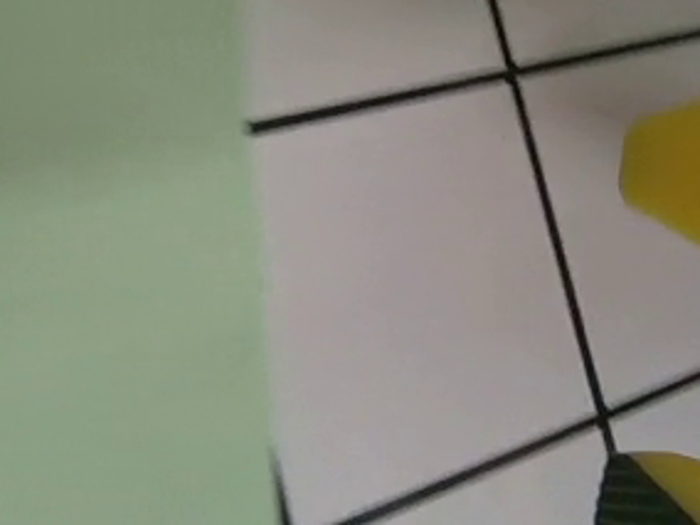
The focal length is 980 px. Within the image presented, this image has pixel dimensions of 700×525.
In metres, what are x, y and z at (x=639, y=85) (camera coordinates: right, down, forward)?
(0.088, -0.055, 0.302)

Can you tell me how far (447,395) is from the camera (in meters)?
0.26

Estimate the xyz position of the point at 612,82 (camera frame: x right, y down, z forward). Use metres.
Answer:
(0.079, -0.055, 0.297)

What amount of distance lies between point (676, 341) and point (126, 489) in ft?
0.55

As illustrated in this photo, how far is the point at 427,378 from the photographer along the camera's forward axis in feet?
0.86

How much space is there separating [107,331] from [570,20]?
165 mm

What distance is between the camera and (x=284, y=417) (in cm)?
24.2

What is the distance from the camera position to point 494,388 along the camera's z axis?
271mm

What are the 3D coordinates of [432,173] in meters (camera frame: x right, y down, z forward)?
(0.022, -0.024, 0.265)

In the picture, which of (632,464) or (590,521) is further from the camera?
(590,521)

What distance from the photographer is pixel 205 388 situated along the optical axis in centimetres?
23.2

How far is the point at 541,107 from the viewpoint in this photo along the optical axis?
28.4cm

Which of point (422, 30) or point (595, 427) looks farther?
point (595, 427)

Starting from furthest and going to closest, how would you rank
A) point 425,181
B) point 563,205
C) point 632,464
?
point 563,205 > point 425,181 > point 632,464

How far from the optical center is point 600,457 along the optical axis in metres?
0.29

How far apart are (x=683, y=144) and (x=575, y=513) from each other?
0.480ft

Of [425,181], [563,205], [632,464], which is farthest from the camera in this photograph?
[563,205]

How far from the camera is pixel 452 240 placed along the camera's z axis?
0.876 ft

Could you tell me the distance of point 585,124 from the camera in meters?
0.29

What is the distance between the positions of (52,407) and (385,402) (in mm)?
84

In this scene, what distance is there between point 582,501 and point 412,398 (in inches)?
2.41

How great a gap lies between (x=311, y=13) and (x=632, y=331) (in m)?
0.13
